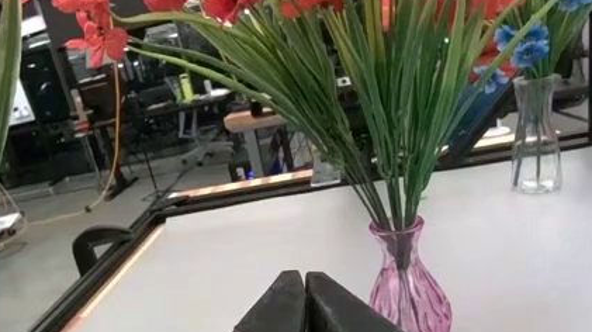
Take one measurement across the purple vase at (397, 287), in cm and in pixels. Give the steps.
Real size ≈ 4.8 cm
Edge pixels: (371, 292), (436, 282)
Size in the image = √((436 − 371)² + (292 − 282)²) = 66 px
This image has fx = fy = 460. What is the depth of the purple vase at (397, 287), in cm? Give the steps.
Depth = focal length × real size ÷ size in the image = 460 × 4.8 ÷ 66 = 33.5 cm
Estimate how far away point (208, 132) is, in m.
4.933
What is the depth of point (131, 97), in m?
4.635
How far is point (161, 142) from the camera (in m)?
4.924
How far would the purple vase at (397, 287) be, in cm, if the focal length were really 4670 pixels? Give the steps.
Depth = focal length × real size ÷ size in the image = 4670 × 4.8 ÷ 66 = 339.6 cm
